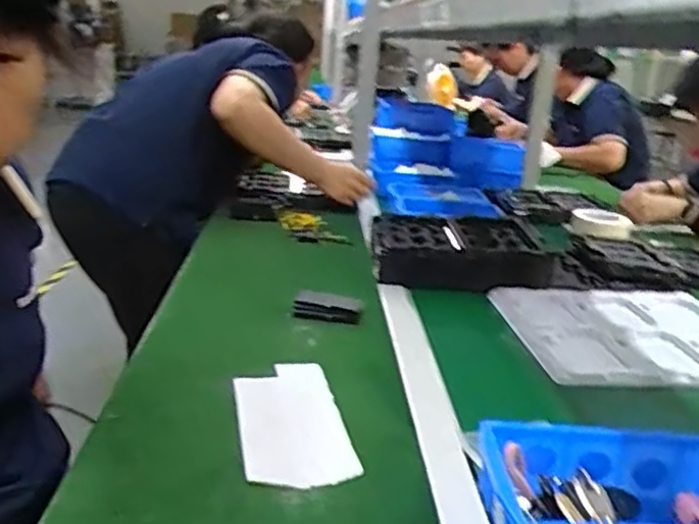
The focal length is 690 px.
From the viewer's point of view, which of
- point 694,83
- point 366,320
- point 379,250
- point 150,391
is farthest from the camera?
point 694,83

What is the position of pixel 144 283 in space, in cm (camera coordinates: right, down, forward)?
(-44.9, 4.8, 152.0)

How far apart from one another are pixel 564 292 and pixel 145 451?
2.378 ft

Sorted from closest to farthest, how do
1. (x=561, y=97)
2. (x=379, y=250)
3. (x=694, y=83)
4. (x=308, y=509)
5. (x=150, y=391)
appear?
(x=308, y=509)
(x=150, y=391)
(x=379, y=250)
(x=694, y=83)
(x=561, y=97)

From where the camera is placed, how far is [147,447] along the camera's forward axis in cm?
59.5

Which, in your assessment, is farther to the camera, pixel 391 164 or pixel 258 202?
pixel 391 164

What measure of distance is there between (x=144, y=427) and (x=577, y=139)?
7.459ft

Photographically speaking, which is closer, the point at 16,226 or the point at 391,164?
the point at 16,226

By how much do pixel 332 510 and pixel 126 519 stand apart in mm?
158

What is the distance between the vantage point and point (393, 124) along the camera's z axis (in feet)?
6.957

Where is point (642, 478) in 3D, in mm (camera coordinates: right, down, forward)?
(247, 183, 586)

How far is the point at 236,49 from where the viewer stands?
1595mm

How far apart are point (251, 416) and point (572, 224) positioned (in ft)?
3.305

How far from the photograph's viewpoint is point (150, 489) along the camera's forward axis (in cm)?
54.4

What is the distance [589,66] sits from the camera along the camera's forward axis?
2.679 metres

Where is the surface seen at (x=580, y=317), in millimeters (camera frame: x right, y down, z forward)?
(357, 86, 1076)

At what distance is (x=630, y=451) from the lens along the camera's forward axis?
587 millimetres

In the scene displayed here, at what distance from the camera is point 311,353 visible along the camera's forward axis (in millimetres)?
830

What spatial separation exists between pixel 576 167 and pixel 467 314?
1.368 metres

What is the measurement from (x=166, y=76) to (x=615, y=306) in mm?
949

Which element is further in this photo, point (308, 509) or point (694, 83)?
point (694, 83)

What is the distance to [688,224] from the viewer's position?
161.9 cm

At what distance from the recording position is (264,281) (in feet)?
4.827
